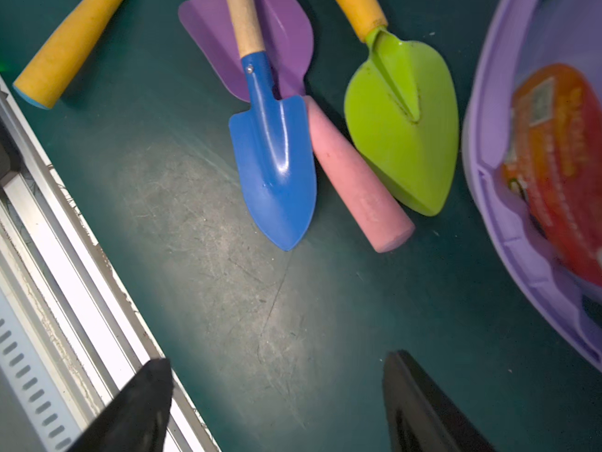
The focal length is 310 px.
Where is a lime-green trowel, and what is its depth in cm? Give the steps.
Position in the image: (403, 122)
Opposite edges: (350, 82), (442, 59)
Size in pixels = sqrt((442 - 350)**2 + (82 - 59)**2) = 95 px
True size ~ 5.6 cm
Depth = focal length * true size / size in pixels = 310 * 5.6 / 95 = 18.3 cm
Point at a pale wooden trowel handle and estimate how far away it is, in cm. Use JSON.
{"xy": [242, 14], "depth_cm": 20.1}
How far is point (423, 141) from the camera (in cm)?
19.2
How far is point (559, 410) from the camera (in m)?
0.200
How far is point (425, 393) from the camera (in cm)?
7.5
